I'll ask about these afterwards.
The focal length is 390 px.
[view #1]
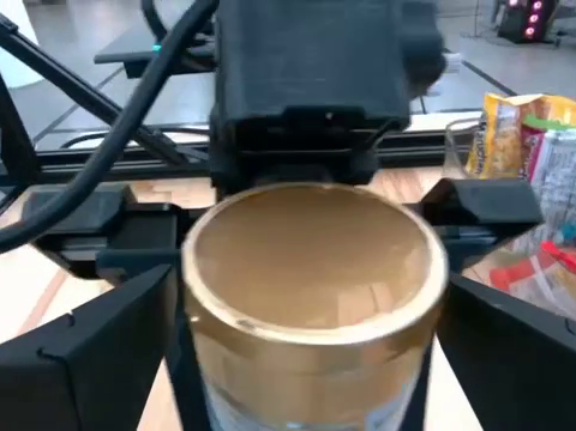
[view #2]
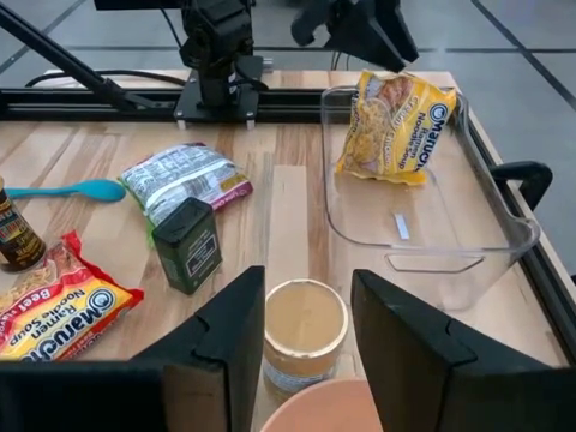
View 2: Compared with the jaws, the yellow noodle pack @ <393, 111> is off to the right.
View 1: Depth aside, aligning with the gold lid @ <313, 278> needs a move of 0.1cm right and 0.8cm up.
